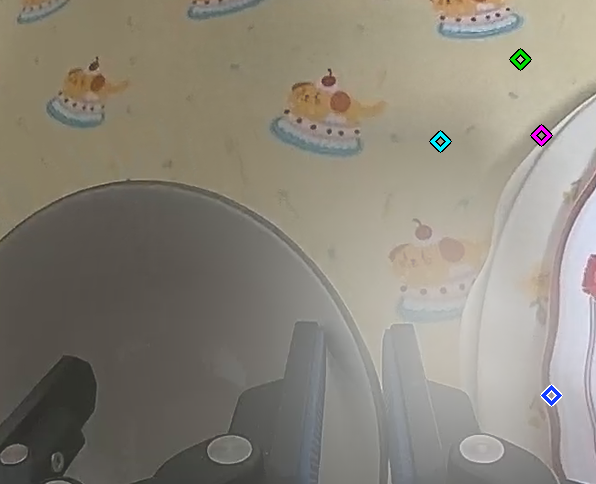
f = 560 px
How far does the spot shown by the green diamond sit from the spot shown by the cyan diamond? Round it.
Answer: 2 inches.
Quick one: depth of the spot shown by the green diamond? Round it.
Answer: 8 inches.
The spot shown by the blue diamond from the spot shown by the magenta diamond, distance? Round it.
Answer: 4 inches.
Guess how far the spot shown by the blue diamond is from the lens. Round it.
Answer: 5 inches.
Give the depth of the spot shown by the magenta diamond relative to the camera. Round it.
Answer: 8 inches.
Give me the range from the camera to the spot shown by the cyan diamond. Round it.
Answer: 8 inches.
